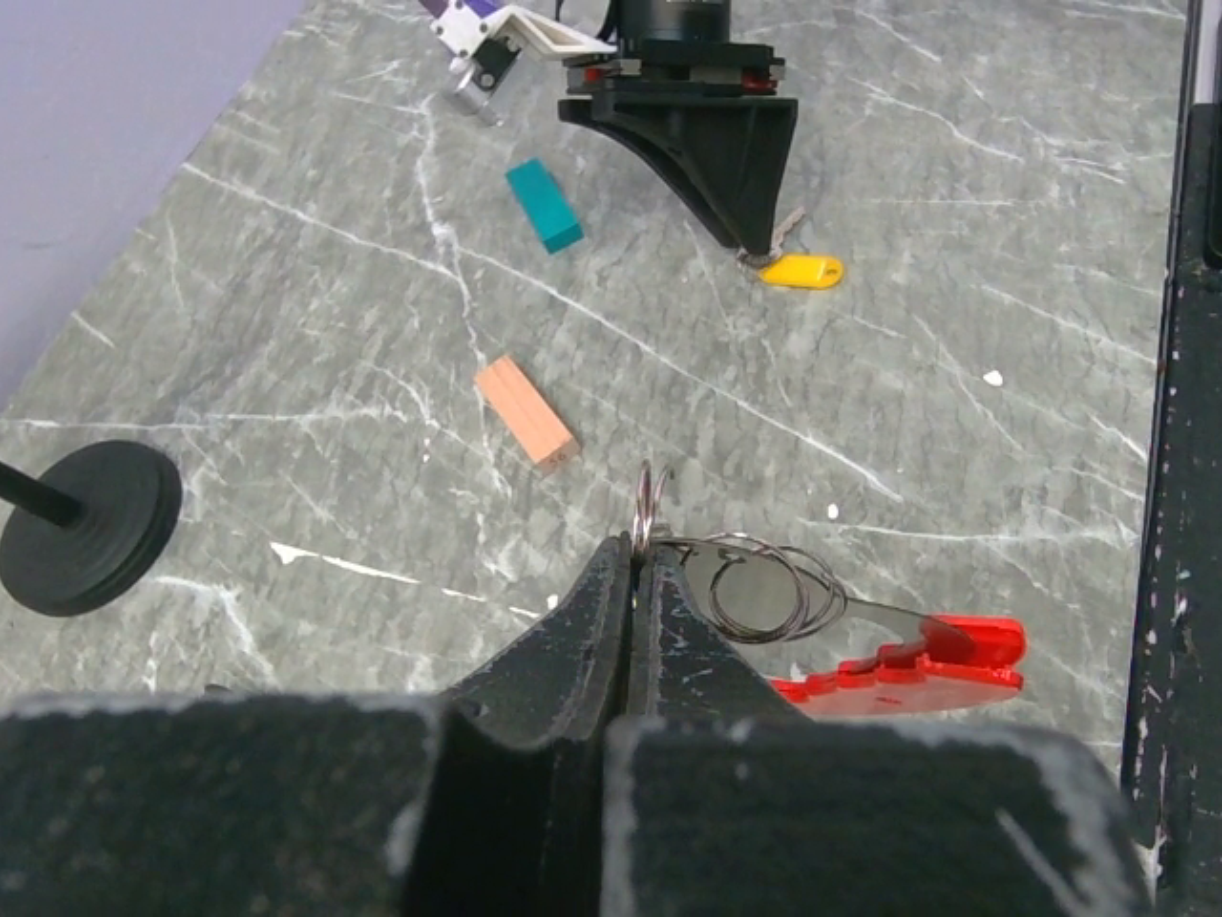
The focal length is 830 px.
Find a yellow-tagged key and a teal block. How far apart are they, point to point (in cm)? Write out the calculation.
Yellow-tagged key: at (812, 272), depth ≈ 46.2 cm
Teal block: at (558, 230), depth ≈ 51.0 cm
Difference across the image ≈ 15.4 cm
Depth difference = 51.0 - 46.2 = 4.8 cm
Straight-line distance = √(difference across the image² + depth difference²) = √(15.4² + 4.8²) = 16.1 cm
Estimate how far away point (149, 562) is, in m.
0.471
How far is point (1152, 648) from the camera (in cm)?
33.6
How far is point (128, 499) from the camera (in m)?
0.479
